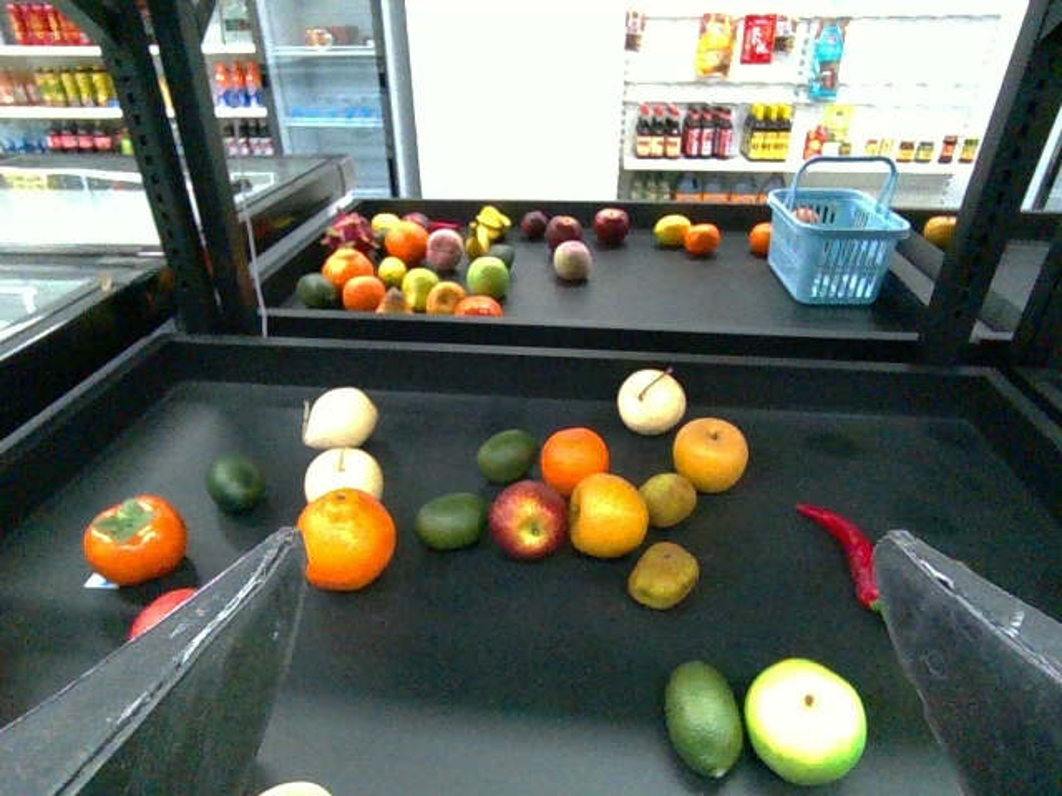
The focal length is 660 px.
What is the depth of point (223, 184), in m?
0.951
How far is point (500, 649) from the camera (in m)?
0.597
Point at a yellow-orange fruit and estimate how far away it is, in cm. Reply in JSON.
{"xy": [609, 516], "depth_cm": 66.8}
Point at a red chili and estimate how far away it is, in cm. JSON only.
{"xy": [857, 549], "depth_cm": 66.8}
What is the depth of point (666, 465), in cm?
83.7
